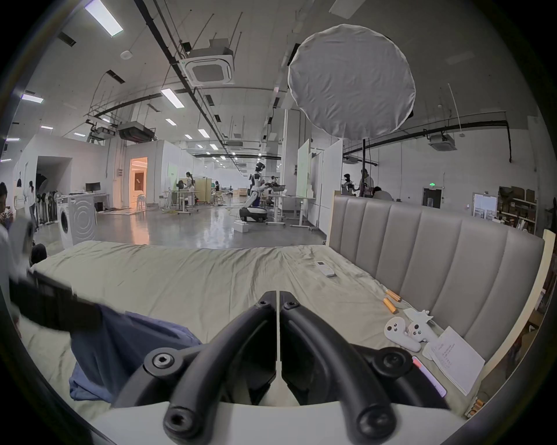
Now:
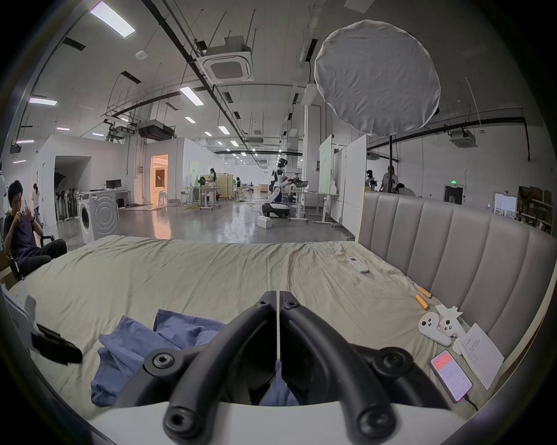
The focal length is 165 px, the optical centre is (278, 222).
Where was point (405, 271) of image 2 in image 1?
[373, 274]
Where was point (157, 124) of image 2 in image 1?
[138, 126]
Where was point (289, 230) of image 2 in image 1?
[266, 234]
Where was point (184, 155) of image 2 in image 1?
[163, 158]
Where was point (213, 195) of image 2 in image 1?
[191, 199]
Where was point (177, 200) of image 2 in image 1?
[155, 205]
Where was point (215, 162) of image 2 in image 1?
[194, 165]
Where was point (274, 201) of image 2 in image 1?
[252, 205]
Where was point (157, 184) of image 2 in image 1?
[136, 188]
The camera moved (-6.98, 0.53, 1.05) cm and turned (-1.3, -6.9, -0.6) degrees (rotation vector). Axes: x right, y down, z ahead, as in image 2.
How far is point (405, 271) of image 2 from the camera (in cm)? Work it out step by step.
In image 1: (373, 274)
Lens distortion: too large to triangulate
Estimated depth ~ 58.3 cm
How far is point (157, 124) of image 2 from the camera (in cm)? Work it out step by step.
In image 1: (138, 126)
Lens distortion: too large to triangulate
Estimated depth ~ 456.5 cm
